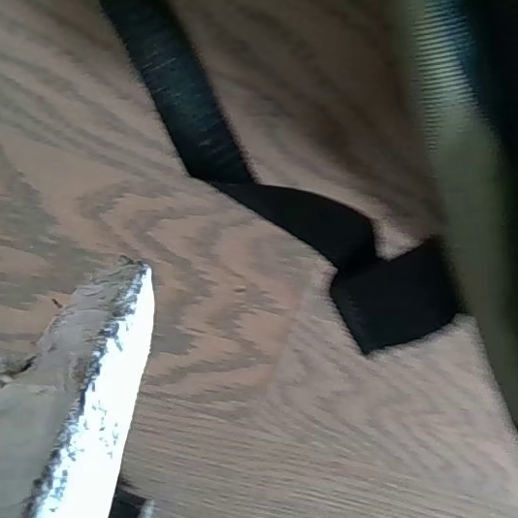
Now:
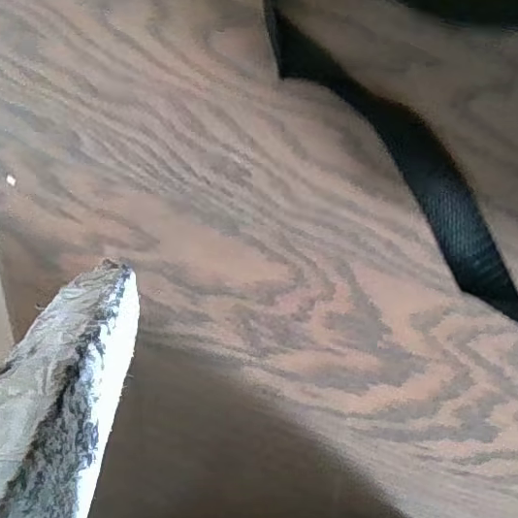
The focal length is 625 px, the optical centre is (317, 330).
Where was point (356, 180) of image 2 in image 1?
out of view
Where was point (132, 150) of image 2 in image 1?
out of view
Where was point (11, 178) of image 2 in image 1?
out of view
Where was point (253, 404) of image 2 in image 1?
out of view
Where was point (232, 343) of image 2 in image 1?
out of view
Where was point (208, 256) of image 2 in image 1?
out of view
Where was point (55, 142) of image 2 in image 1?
out of view
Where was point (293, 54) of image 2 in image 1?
out of view
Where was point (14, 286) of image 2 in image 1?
out of view
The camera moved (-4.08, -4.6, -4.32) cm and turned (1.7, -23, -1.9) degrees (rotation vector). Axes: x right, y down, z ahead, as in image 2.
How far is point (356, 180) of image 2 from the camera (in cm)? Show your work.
Same point in image 1: out of view, so can't triangulate
Depth ≈ 32.6 cm
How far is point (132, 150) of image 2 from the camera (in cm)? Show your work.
Same point in image 1: out of view, so can't triangulate
Depth ≈ 37.8 cm
